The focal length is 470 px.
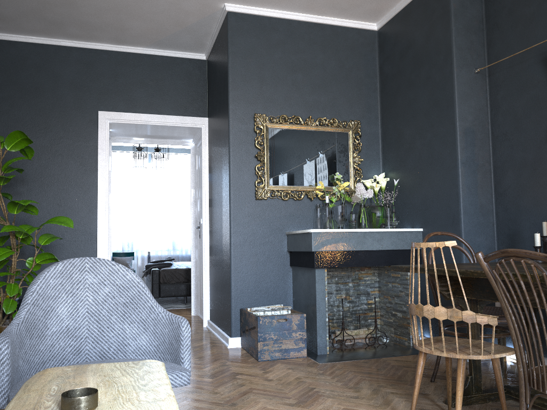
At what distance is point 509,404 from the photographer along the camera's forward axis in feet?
8.07

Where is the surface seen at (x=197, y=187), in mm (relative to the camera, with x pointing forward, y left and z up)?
(6031, 969, 324)

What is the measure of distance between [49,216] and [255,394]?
10.1 feet

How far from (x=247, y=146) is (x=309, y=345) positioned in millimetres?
1771

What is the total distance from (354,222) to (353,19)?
77.6 inches

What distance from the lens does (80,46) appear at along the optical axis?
4912mm

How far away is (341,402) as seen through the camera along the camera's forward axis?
254 centimetres

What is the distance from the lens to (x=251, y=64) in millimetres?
4254

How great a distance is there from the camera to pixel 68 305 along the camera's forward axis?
1836 millimetres

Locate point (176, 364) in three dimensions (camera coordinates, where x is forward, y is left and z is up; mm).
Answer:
(1767, 362, -569)

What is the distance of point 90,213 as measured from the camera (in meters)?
4.83

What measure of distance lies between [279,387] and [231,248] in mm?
1495

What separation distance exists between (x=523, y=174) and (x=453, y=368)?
1428mm

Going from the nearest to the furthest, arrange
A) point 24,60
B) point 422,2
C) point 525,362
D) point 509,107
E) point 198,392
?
point 525,362, point 198,392, point 509,107, point 422,2, point 24,60

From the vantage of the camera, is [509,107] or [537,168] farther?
[509,107]

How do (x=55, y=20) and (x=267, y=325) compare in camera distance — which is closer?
(x=267, y=325)

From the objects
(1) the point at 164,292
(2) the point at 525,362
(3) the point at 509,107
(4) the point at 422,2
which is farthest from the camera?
(1) the point at 164,292

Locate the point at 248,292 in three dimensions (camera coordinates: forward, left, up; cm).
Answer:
(409, 22, -69)

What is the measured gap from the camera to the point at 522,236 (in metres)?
3.32

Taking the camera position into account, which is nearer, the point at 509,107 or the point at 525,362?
the point at 525,362

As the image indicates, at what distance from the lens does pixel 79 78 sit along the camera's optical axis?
16.1ft

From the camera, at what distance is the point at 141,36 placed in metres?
4.81

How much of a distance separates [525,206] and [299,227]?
71.6 inches
